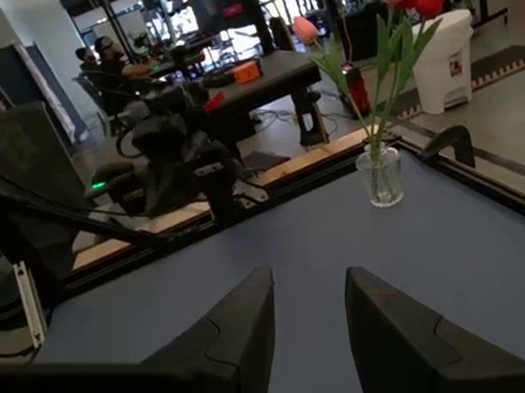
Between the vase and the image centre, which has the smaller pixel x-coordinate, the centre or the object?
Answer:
the centre
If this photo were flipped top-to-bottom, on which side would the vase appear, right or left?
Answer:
right
